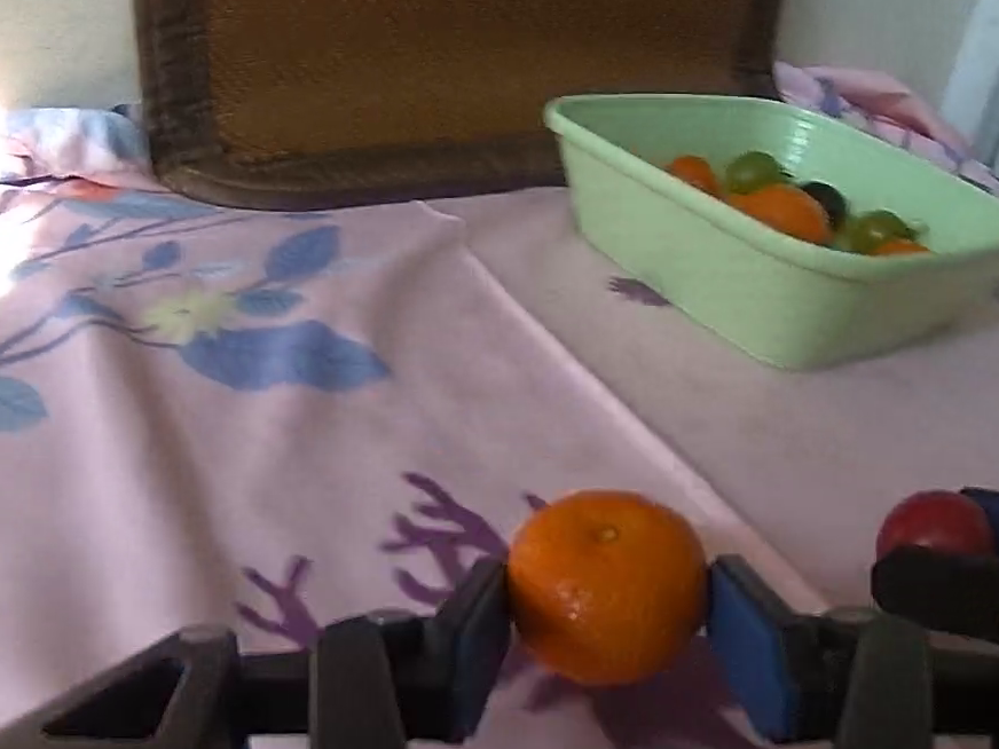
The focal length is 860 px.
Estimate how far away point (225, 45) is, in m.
0.361
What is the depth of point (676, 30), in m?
0.485
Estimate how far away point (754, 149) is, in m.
0.424
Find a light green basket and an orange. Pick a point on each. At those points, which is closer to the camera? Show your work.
Light green basket: pixel (787, 301), depth ≈ 27.2 cm
Orange: pixel (610, 575), depth ≈ 13.5 cm
Comparison: 13.5 < 27.2
Closer to the camera: orange
